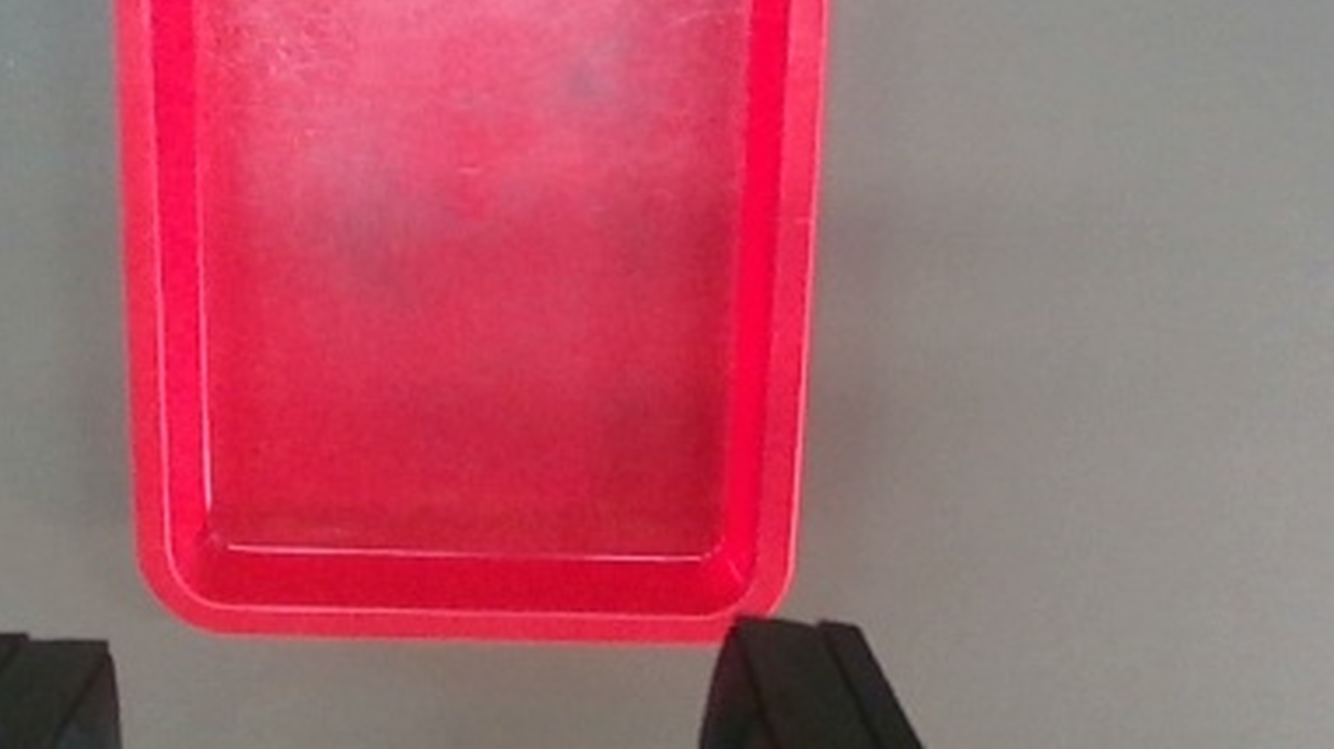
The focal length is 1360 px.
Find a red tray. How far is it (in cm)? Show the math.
Pixel: (474, 54)
Endpoints: (127, 209), (810, 217)
Apparent span = √((810 − 127)² + (217 − 209)²) = 683 px
Real span ≈ 26.2 cm
Distance = focal length × real span ÷ apparent span = 1360 × 26.2 ÷ 683 = 52.2 cm
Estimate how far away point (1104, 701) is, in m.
0.583
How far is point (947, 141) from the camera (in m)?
0.539
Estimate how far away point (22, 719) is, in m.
0.155
